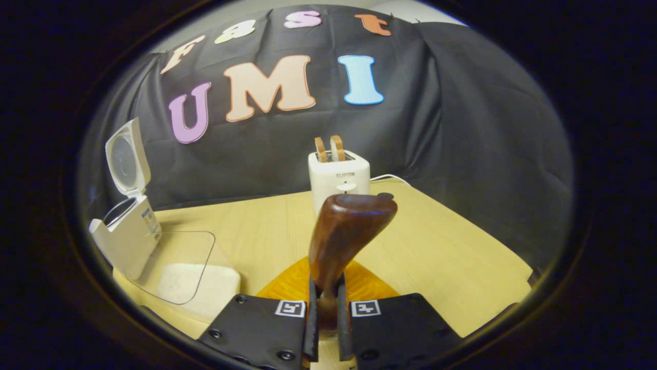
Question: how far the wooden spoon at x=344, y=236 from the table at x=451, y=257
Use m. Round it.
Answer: Close to 0.31 m.

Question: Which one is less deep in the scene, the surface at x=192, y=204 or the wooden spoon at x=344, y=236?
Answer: It looks like the wooden spoon at x=344, y=236 is nearer.

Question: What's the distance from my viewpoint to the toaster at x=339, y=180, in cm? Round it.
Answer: About 29 cm from the camera.

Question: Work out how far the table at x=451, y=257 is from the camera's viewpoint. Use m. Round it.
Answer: Maybe 0.22 m.

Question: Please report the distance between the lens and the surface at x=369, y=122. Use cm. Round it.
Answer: About 57 cm.

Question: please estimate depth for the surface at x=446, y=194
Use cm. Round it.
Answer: I'd estimate 70 cm.

